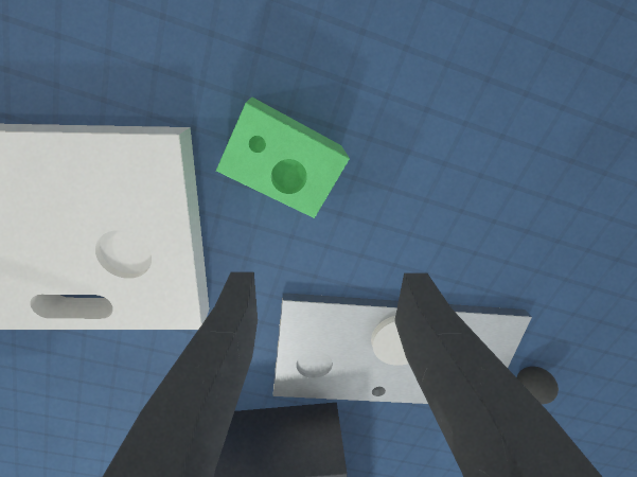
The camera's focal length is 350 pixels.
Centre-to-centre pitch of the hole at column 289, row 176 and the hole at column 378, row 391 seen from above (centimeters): 22.4
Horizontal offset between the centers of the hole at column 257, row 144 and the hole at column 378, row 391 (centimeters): 24.8
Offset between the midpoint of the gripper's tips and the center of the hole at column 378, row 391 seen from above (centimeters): 20.4
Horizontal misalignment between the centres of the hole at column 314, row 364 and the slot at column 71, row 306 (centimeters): 19.4
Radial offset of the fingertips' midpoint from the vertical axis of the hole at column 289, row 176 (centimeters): 2.1
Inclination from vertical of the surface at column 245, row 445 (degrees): 0
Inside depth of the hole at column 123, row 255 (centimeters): 0.6
